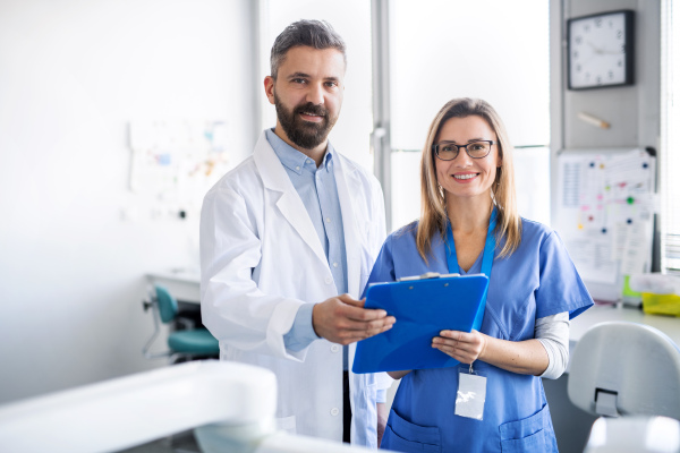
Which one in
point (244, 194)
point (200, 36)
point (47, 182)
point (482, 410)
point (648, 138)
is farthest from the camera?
point (200, 36)

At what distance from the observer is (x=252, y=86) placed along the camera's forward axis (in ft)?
15.4

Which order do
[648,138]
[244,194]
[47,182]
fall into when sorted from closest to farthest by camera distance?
1. [244,194]
2. [648,138]
3. [47,182]

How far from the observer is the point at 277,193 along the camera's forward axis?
5.65 ft

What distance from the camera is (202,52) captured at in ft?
14.4

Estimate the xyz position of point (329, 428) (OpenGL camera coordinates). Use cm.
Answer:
(-3, -55, -168)

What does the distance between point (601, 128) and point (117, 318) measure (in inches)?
123

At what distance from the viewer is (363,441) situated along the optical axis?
1.71 m

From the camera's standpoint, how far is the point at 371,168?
3.86 metres

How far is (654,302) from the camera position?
2506 millimetres

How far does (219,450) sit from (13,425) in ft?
0.63

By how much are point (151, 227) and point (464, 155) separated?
10.1ft

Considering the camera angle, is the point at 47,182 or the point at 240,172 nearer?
the point at 240,172

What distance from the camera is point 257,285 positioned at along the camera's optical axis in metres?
1.64

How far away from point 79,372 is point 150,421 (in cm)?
382

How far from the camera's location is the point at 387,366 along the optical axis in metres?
1.42

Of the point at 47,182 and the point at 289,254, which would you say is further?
the point at 47,182

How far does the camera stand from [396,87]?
3.78 metres

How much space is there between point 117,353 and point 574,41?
330 centimetres

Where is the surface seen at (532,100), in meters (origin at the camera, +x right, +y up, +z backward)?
(0.96, 0.63, -3.07)

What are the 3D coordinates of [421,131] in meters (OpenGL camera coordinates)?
(0.48, 0.56, -3.66)

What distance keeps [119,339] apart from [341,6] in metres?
2.64
